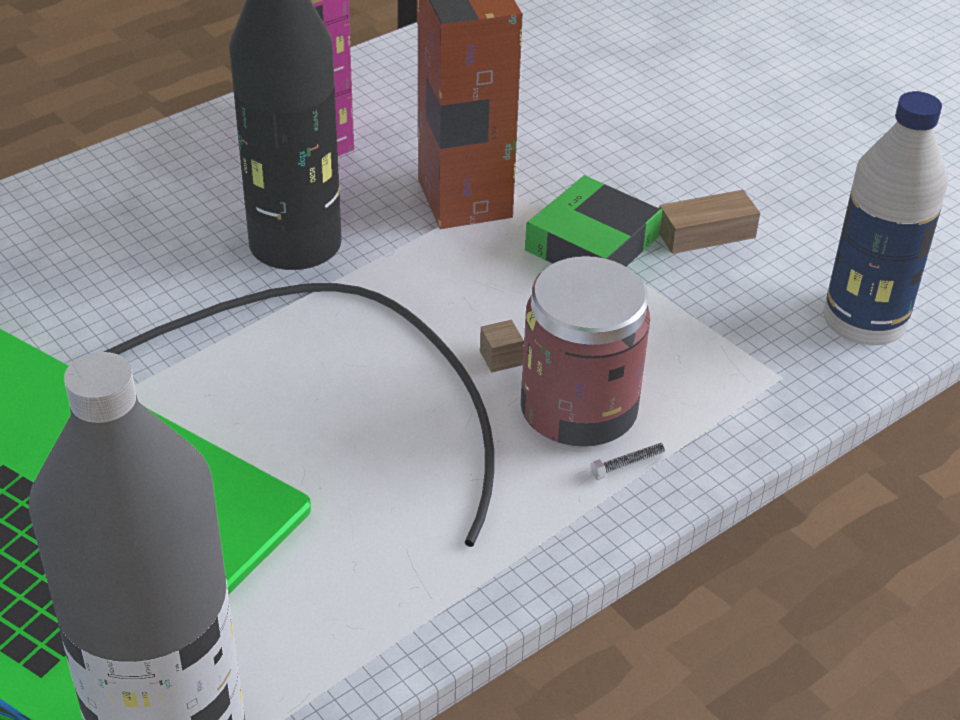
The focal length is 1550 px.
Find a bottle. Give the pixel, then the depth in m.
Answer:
(134, 558), 0.725 m

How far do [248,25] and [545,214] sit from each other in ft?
0.946

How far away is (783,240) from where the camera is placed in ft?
4.230

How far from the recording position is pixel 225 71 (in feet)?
9.778

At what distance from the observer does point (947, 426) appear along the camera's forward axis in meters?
2.317

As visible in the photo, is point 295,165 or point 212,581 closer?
point 212,581

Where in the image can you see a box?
[468,108]

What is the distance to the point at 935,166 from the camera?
1.101m

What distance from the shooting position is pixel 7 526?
3.364ft

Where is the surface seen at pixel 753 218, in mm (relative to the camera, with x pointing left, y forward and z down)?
(-225, 1274, -116)

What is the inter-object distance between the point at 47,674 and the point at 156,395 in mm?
257

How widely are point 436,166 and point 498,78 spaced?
3.77 inches

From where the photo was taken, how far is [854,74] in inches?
58.24

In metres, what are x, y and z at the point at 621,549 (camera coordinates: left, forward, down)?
(-0.095, 1.040, 0.127)

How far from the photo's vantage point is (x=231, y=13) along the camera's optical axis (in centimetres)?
313.8

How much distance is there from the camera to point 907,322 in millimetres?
1198

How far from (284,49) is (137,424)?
1.551ft

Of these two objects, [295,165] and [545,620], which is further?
[295,165]

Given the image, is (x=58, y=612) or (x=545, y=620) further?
(x=545, y=620)
